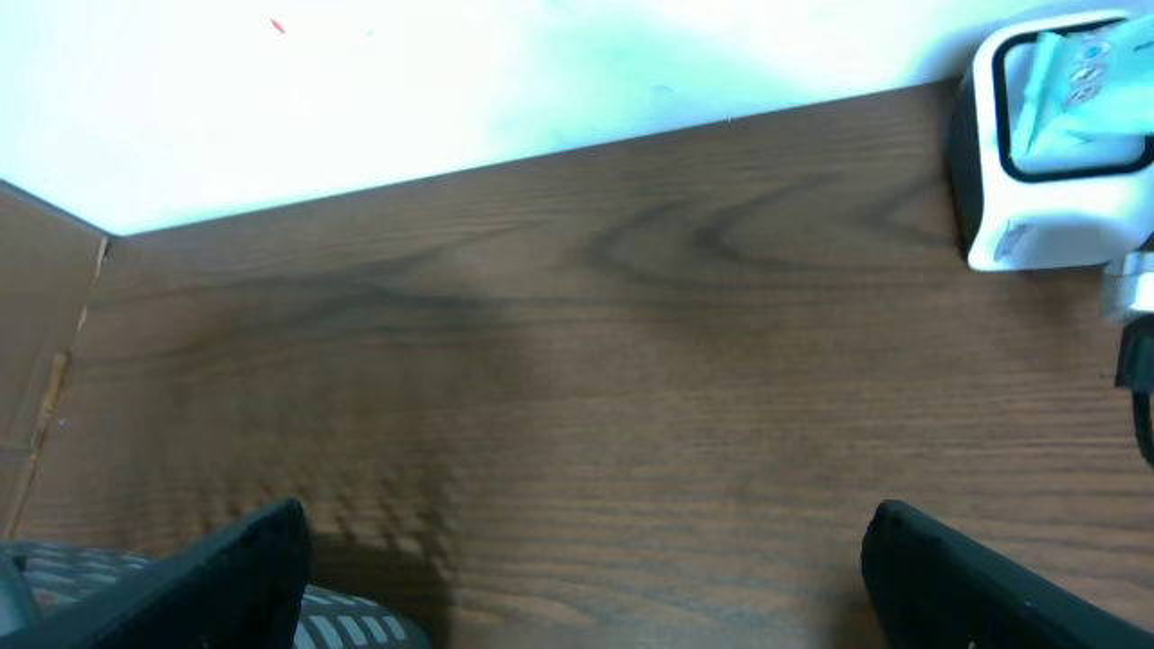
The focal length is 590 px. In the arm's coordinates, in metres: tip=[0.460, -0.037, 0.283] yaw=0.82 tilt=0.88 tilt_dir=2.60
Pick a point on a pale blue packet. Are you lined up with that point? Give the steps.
Pale blue packet: pixel (1091, 71)
Spot straight below the gripper: (693, 561)
Error right in the image ≈ 0.230 m
Error up in the image ≈ 0.240 m
Image right, in the arm's axes = (cos(yaw), sin(yaw)) = (cos(0.82), sin(0.82)) = (0.682, 0.731)
Image up, in the arm's axes = (-sin(yaw), cos(yaw)) = (-0.731, 0.682)
Move = error right × image right + error up × image up = 0.230 × (0.682, 0.731) + 0.240 × (-0.731, 0.682) = (-0.019, 0.332) m
Target = tip + move = (0.460, -0.037) + (-0.019, 0.332) = (0.441, 0.295) m
Length of the move = √((-0.019)² + 0.332²) = 0.333 m
Lined up (within 0.02 m)? 0.333 ≥ 0.02, so no
